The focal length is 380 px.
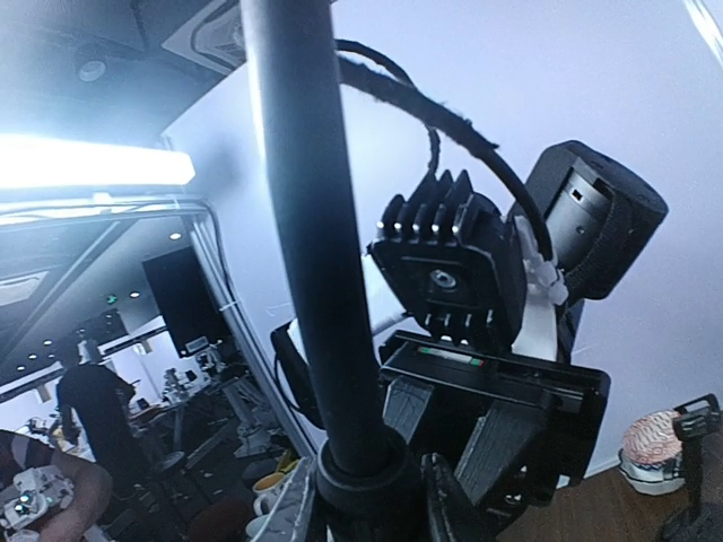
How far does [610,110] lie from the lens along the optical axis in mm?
479

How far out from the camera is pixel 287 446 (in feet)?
3.44

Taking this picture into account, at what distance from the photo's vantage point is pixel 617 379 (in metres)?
0.53

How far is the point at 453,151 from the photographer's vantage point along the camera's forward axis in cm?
53.7

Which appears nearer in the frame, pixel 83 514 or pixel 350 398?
pixel 350 398

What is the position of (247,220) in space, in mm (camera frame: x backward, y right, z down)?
(-664, -214, -85)

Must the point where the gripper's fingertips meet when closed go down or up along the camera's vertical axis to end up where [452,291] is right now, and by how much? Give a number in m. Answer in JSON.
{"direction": "up", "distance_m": 0.048}

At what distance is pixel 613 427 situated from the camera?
21.16 inches

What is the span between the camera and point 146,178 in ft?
1.63

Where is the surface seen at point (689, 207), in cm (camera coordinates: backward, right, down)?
(-46.2, 52.2, -9.9)

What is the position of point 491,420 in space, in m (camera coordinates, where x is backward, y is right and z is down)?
(-0.119, 0.042, 0.052)

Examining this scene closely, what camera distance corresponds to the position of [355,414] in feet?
0.21

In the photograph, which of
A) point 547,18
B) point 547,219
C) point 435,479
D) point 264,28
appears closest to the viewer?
point 264,28

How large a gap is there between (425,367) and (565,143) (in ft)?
0.43

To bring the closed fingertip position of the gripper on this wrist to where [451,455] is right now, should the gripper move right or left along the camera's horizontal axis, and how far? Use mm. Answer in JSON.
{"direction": "right", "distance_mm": 33}

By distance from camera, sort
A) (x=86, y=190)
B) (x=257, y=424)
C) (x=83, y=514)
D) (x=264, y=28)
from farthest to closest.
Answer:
1. (x=257, y=424)
2. (x=83, y=514)
3. (x=86, y=190)
4. (x=264, y=28)

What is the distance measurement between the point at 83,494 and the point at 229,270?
2.298 ft

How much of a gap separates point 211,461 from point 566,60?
386.2 centimetres

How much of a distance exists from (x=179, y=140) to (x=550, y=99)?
68.4 centimetres

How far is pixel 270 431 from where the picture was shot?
4.088ft

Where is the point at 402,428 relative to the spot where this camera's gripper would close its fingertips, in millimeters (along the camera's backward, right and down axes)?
(-36, 11, 2)

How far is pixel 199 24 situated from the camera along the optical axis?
1657mm

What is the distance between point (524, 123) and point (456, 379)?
20.04 inches

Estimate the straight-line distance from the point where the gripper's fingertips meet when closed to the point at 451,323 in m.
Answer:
0.05

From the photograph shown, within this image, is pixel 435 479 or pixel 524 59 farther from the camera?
pixel 524 59

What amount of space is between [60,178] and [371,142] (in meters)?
0.46

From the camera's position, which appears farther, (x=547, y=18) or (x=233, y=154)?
(x=233, y=154)
